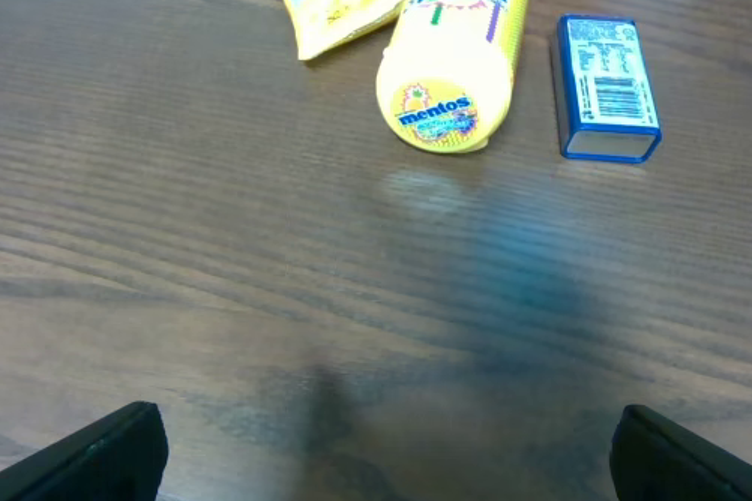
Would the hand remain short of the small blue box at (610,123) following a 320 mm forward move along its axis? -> no
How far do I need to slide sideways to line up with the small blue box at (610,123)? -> right by 0.10 m
